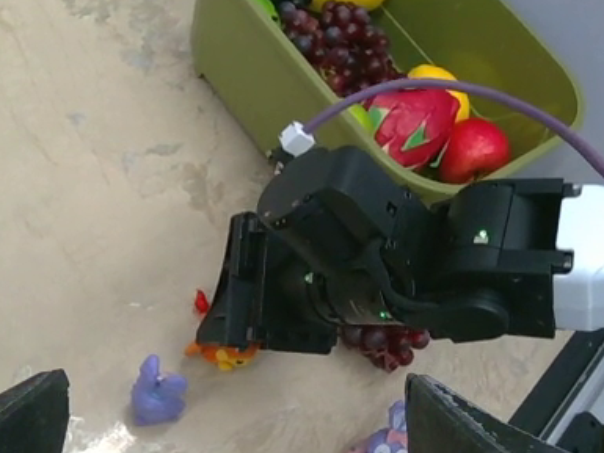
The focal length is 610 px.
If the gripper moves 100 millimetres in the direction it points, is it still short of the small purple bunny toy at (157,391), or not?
yep
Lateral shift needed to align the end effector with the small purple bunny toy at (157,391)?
73 millimetres left
